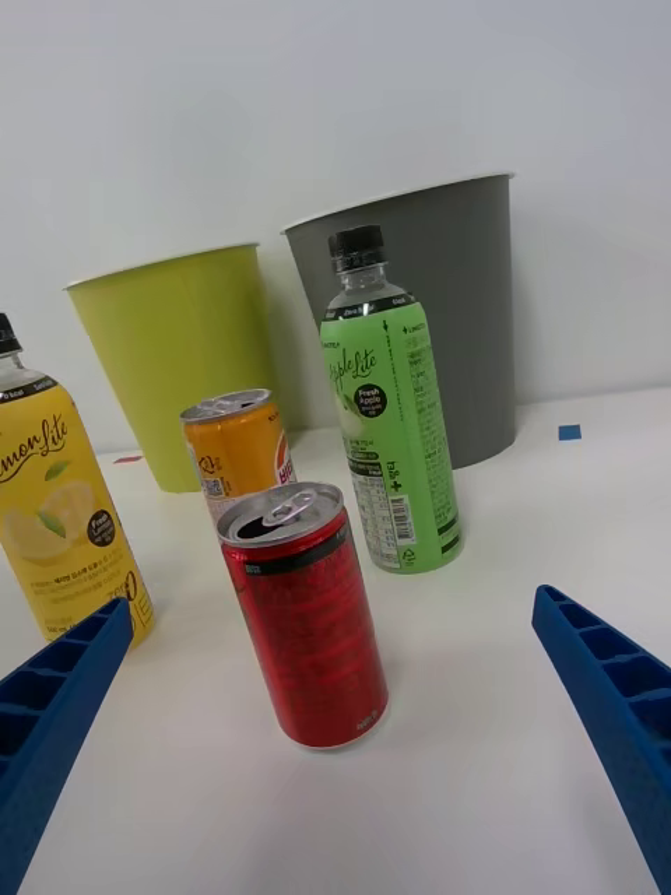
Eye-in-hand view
Prompt: Which side is the yellow bottle at (x=58, y=509) on compared to the green bottle at (x=390, y=427) in the image, right or left?
(a) right
(b) left
Response: (b) left

Prompt: Would a finger opening of 7 cm be wide enough for the upright red can at (x=305, y=614)?
(a) Yes
(b) No
Response: (a) Yes

Prompt: To get the green bottle at (x=390, y=427) over to the upright red can at (x=305, y=614), would it have to move closer to the camera or farther from the camera?
(a) farther
(b) closer
Response: (b) closer

Prompt: As seen in the frame, should the green bottle at (x=390, y=427) be carried up or down to reach the upright red can at (x=305, y=614)?
(a) down
(b) up
Response: (a) down

Prompt: The yellow bottle at (x=58, y=509) is the destination. Which way should the orange can at (x=242, y=448) be pushed: left or right?
(a) left
(b) right
Response: (a) left

Prompt: Does the green bottle at (x=390, y=427) exceed the width that fits between gripper fingers opened to 10 cm?
(a) Yes
(b) No
Response: (b) No

Prompt: Would a person carrying the yellow bottle at (x=58, y=509) over to the upright red can at (x=305, y=614) have to move it toward the right or the left side of the photo?
(a) left
(b) right
Response: (b) right

Prompt: Compared to the orange can at (x=242, y=448), is the upright red can at (x=305, y=614) down or up on screen?
(a) down
(b) up
Response: (a) down

